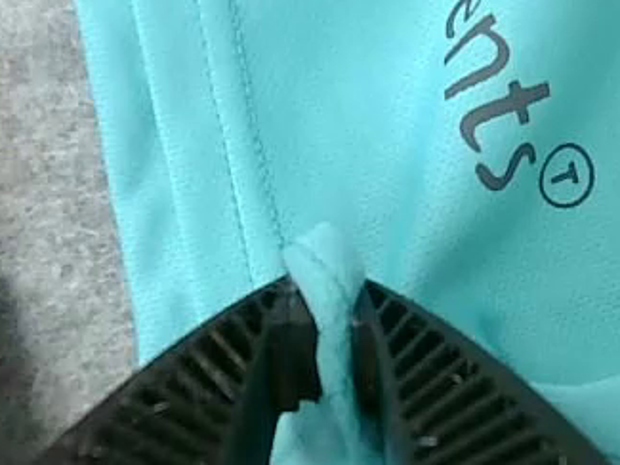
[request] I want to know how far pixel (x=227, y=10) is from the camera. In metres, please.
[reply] 0.155 metres
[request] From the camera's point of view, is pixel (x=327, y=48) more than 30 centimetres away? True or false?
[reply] False
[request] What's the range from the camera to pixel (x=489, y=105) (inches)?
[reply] 5.6 inches
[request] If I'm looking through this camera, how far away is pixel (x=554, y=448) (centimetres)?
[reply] 9.2 centimetres
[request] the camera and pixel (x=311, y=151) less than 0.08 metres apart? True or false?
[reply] False
